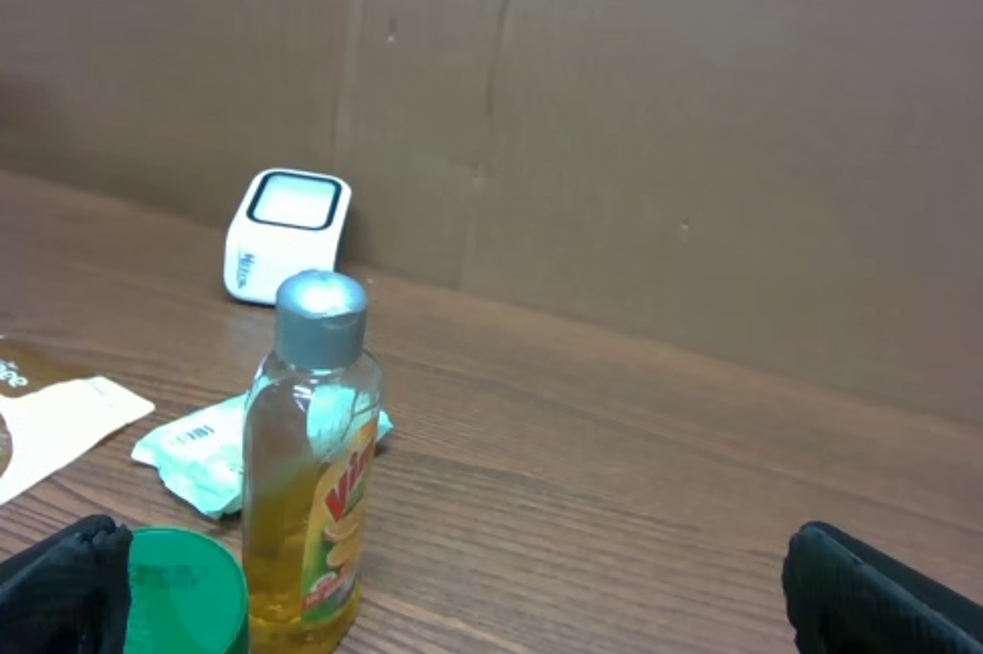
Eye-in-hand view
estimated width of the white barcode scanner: 8.8 centimetres
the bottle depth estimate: 22.4 centimetres
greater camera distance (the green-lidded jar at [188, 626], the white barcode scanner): the white barcode scanner
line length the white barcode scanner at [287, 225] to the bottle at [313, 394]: 35.4 centimetres
